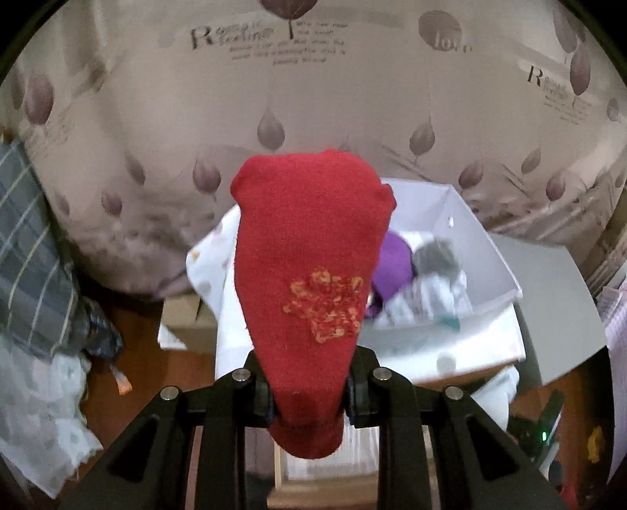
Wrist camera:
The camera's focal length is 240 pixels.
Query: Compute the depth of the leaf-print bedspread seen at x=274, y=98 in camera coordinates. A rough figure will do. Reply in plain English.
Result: Close to 33 cm.
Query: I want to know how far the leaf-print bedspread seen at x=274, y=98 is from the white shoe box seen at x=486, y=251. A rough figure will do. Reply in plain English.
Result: It comes to 41 cm.
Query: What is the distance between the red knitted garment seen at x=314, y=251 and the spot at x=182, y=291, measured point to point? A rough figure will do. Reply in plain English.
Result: Best guess: 65 cm.
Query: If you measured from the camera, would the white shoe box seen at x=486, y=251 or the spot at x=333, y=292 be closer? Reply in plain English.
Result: The spot at x=333, y=292.
